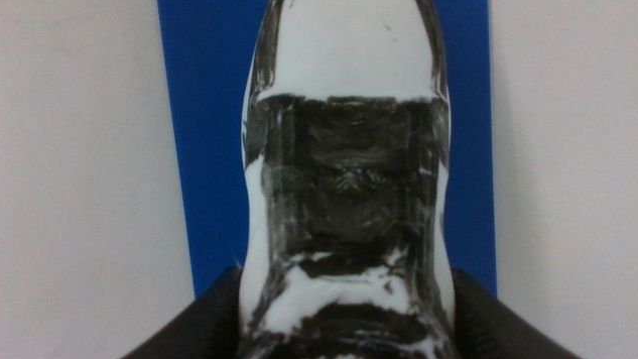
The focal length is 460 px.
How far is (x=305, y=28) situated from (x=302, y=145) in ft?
0.09

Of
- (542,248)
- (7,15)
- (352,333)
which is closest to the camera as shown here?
(352,333)

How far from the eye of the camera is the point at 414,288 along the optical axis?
8.4cm

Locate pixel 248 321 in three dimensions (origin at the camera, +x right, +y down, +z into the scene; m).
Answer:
(-0.014, 0.027, 0.088)

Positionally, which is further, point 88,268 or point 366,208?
point 88,268

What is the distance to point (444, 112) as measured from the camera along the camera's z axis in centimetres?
15.9

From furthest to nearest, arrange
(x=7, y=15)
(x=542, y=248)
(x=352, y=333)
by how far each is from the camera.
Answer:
(x=542, y=248) > (x=7, y=15) > (x=352, y=333)

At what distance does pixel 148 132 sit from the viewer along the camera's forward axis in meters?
0.15

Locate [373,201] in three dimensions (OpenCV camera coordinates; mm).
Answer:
(11, 4, 88)

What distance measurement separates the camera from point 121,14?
14.9 centimetres

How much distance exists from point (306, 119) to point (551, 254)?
0.12m

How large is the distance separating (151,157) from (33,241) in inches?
1.92

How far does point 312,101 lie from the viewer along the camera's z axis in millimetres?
93

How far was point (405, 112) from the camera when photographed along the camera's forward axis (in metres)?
0.09

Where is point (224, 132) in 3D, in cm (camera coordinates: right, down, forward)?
(-3.2, -1.6, 15.5)

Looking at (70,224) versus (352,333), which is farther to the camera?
(70,224)

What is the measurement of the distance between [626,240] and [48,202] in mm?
205

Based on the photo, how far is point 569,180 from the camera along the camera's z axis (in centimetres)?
16.4

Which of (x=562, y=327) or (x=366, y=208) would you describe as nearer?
(x=366, y=208)

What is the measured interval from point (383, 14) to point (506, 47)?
0.266ft

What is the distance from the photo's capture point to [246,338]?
0.09 metres

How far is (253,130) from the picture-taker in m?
0.10

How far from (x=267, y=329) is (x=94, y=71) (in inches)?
4.41
